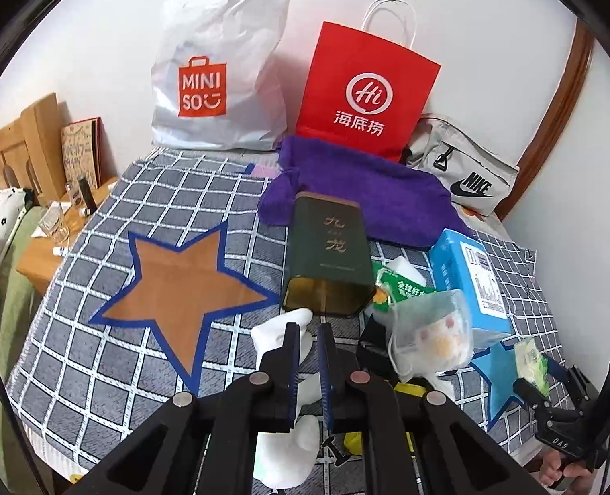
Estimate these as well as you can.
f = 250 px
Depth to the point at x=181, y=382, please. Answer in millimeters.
168mm

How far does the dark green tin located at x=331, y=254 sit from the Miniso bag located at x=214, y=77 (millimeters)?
309mm

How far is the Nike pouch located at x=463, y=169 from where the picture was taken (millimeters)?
458mm

